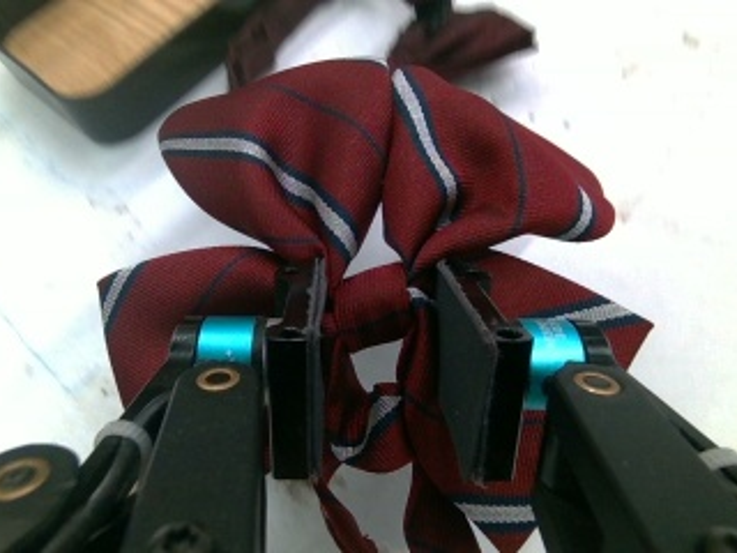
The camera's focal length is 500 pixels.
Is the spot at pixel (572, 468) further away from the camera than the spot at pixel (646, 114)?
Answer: No.
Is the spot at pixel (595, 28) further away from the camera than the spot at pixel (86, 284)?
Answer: Yes.
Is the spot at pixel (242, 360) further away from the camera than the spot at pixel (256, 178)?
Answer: No.
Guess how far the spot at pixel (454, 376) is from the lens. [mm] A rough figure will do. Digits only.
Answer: 91
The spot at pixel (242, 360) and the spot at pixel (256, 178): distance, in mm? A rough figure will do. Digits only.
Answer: 39
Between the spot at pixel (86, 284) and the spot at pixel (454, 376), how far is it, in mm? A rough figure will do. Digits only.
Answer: 159
